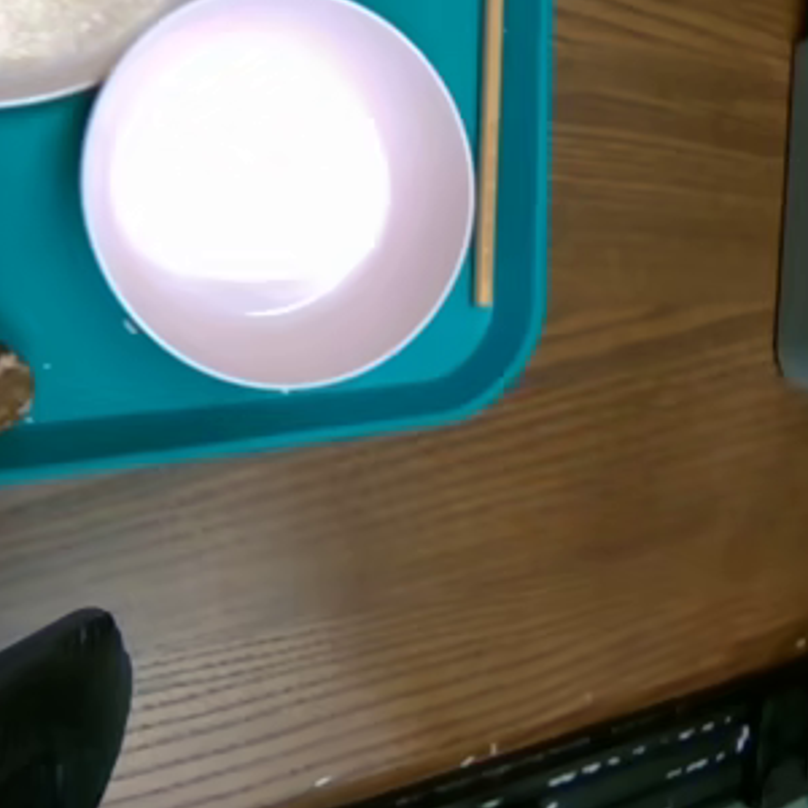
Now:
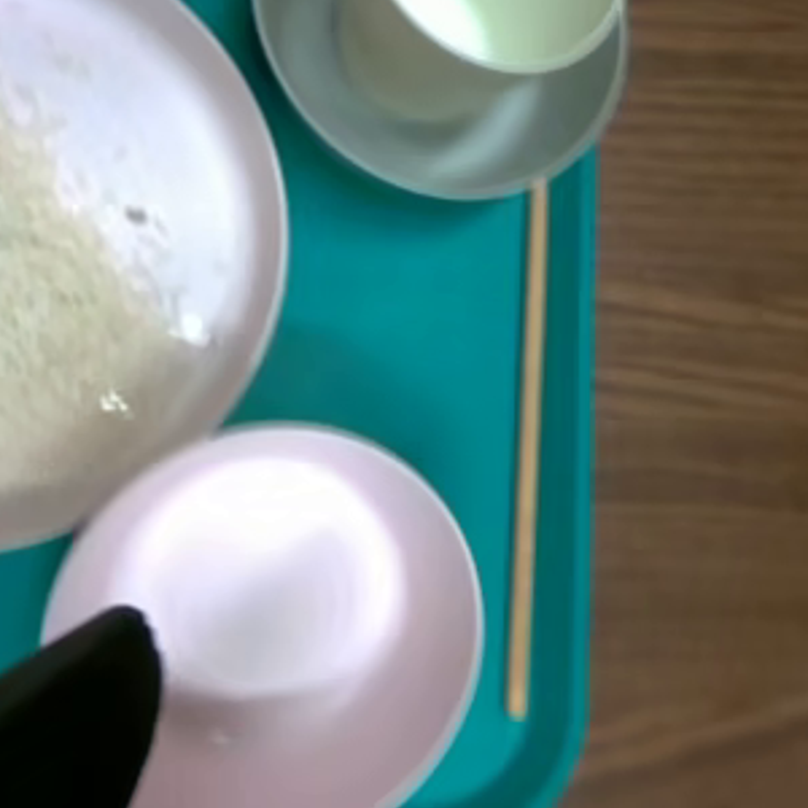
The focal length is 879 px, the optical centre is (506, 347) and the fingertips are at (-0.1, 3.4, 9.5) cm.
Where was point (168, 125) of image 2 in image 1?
out of view
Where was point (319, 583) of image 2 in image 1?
[320, 157]
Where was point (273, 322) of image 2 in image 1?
out of view
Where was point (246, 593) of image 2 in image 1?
[255, 165]
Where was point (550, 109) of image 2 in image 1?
out of view
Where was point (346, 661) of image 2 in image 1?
[347, 236]
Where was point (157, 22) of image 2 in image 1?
out of view
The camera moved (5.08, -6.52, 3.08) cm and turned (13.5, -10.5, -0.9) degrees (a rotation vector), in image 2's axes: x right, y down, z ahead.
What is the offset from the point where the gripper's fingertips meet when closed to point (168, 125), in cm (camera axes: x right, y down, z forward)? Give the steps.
Match in image 1: out of view, so can't triangulate
Depth by eye ≈ 27.5 cm
Right of the camera = (x − centre x) × depth / focal length = (168 − 506) × 27.5 / 879 = -10.6 cm
Down from the camera = (y − centre y) × depth / focal length = (125 − 347) × 27.5 / 879 = -6.9 cm
From the fingertips = (right, down, depth) − fingertips = (-10.6, -6.9, 27.5) − (-0.1, 3.4, 9.5) = (-10.5, -10.3, 18.0) cm
Between the fingers? no
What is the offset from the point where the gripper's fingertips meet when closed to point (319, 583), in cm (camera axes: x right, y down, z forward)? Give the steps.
Match in image 1: (320, 157)
Lens distortion: small
With the camera's turn undone = (320, 157) rotated by (-13.5, 10.5, 0.9) degrees = (488, 368)
Parallax in y = 368 − 583 = -215 px
Pixels from centre = 368 − 347 = 21 px
Depth = (focal length × move down − pixels from centre × move ahead) / parallax = (879 × (-6.52) − 21 × 3.08) / (-215) = (-5731.08 − 64.68) / (-215) = -5795.76 / (-215) = 27.0 cm
Right of the camera = (x − centre x) × depth / focal length = (319 − 506) × 27.0 / 879 = -5.7 cm
Down from the camera = (y − centre y) × depth / focal length = (583 − 347) × 27.0 / 879 = 7.2 cm
From the fingertips = (right, down, depth) − fingertips = (-5.7, 7.2, 27.0) − (-0.1, 3.4, 9.5) = (-5.6, 3.8, 17.5) cm
Between the fingers? no
